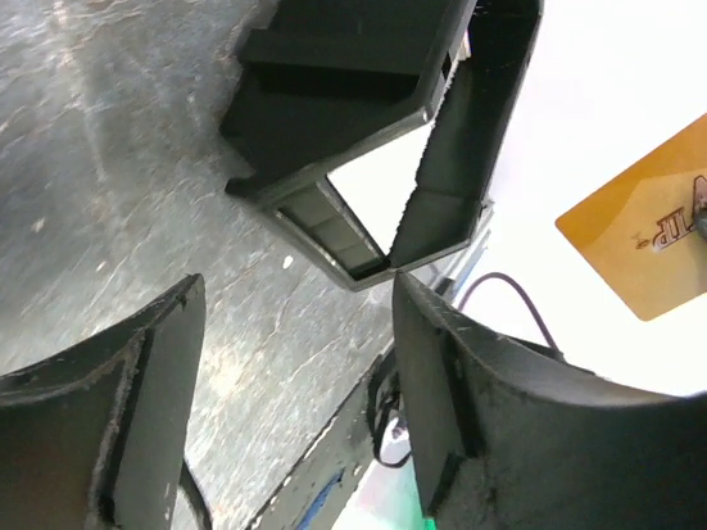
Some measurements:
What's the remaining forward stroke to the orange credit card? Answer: For the fingertips to be even with the orange credit card, the arm must advance 4.4 cm.
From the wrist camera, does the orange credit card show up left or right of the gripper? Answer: From the hand's current position, the orange credit card is to the right.
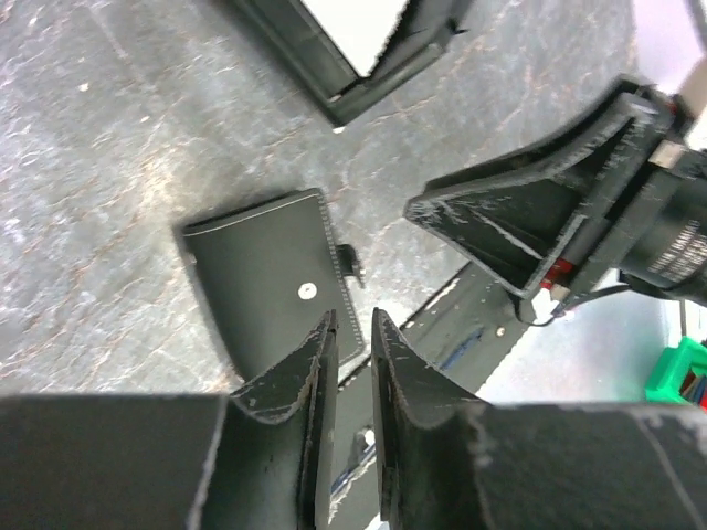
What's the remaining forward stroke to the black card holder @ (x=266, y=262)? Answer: For the fingertips to be even with the black card holder @ (x=266, y=262), the arm must advance 7.1 cm.
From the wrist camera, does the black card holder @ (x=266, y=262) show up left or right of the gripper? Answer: From the hand's current position, the black card holder @ (x=266, y=262) is to the left.
